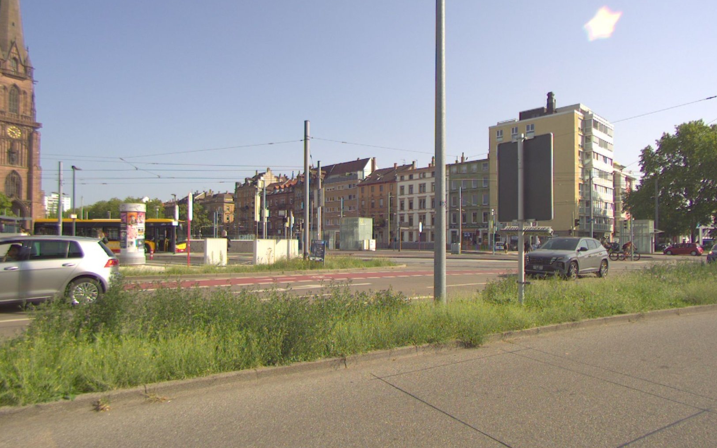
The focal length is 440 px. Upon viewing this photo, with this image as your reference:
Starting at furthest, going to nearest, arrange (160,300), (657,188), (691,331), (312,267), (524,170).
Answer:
(657,188) > (312,267) > (524,170) > (691,331) > (160,300)

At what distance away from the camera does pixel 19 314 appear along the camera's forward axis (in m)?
8.06

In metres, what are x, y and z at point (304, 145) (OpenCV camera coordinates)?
(-2.78, -3.83, 22.15)

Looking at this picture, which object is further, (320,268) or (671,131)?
(671,131)

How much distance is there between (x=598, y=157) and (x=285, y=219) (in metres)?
68.4

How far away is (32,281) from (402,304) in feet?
23.5

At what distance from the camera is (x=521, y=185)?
8.69m

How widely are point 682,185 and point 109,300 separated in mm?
82321

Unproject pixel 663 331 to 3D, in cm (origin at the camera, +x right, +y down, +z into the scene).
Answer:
(466, 158, 676)

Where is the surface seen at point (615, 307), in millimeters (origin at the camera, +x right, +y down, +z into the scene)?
(4628, 1444, 7936)

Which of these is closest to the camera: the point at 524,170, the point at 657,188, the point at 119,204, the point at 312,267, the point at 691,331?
the point at 691,331

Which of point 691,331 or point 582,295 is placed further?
point 582,295

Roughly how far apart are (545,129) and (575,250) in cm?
1045

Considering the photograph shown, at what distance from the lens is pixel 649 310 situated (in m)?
8.15

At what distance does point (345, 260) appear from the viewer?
19.1m

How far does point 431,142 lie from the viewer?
734 centimetres

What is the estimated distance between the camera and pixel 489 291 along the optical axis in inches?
394

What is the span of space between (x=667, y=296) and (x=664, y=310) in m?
0.98

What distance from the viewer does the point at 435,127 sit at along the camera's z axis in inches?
290

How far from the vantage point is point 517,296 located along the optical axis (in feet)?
27.7

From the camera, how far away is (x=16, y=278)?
323 inches

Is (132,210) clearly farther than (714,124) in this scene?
No

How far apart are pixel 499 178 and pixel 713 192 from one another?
76.9 metres
